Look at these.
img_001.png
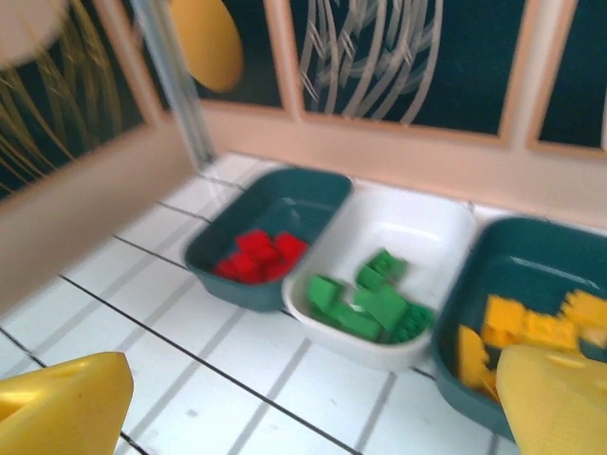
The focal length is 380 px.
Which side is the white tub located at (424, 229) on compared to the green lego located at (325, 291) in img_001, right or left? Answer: Right
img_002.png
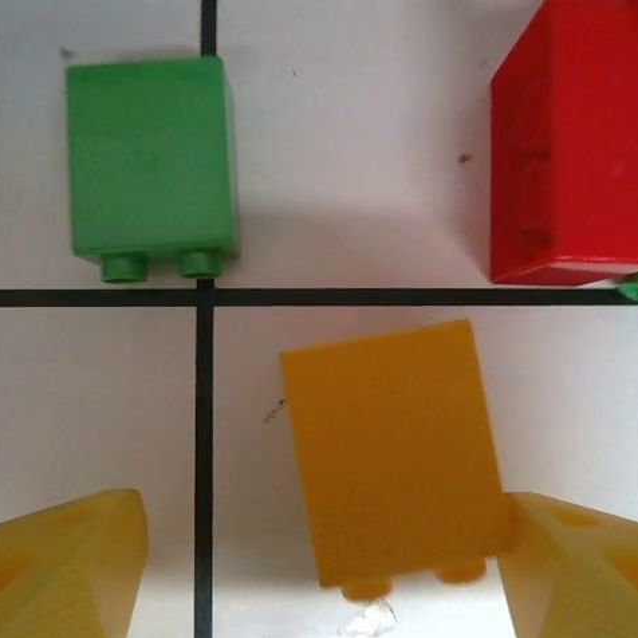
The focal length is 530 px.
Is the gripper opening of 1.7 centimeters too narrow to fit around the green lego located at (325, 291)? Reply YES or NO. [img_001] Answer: YES
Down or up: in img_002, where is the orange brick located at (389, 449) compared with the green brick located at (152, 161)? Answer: Down
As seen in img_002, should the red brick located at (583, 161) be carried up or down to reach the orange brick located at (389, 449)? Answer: Down
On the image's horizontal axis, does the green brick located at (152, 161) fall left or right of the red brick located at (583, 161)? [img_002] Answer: Left
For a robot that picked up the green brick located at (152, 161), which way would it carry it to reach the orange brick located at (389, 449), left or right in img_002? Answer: Right
